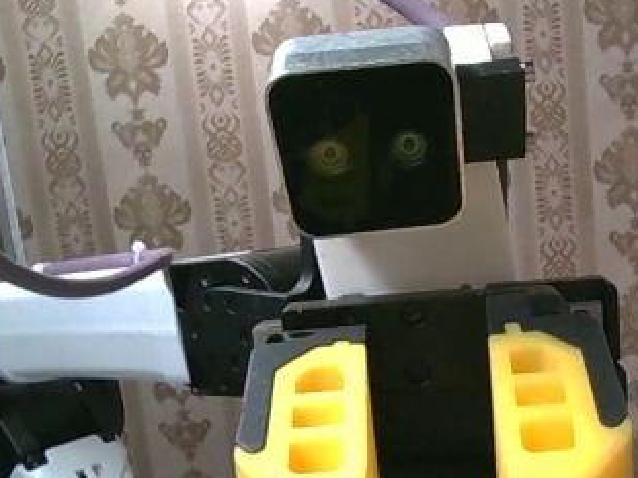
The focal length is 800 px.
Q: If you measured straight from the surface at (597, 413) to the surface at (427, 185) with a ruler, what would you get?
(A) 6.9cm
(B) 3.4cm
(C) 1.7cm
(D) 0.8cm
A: A
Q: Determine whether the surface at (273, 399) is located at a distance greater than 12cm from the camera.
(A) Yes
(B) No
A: A
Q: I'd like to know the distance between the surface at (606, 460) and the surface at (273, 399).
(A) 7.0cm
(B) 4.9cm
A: A
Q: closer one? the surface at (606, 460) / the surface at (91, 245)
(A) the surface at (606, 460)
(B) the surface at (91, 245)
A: A
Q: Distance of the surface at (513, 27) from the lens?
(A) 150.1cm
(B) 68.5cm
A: B
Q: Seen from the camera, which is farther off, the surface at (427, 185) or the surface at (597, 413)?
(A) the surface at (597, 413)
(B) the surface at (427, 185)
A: B
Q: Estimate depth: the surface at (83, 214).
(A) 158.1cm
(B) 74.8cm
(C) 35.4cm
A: B
